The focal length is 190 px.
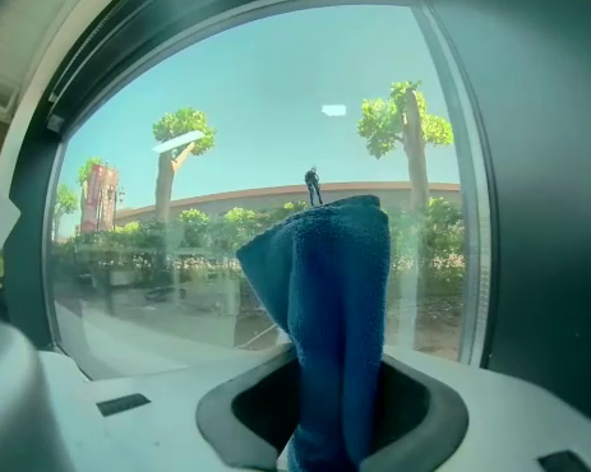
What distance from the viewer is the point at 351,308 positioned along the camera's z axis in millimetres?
68

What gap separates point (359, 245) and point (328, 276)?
1.7 cm

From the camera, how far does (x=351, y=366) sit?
0.063 meters

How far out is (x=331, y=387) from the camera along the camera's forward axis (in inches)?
2.56

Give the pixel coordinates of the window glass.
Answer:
[246, 121]

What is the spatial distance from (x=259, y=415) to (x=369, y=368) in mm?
46

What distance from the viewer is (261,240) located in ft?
0.334

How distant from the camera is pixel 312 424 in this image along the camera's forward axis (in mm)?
65

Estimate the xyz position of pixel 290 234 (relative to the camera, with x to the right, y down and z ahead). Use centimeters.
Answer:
(-0.2, -0.1, 8.8)

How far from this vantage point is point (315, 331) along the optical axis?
71 millimetres

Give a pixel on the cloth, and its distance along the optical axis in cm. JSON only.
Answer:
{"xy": [333, 299], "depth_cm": 7.2}

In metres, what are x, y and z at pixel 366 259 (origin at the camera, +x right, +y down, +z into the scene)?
(0.027, 0.009, 0.069)

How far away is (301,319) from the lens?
74 mm

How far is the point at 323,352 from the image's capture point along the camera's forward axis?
69mm

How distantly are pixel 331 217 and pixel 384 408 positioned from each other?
8.8 centimetres
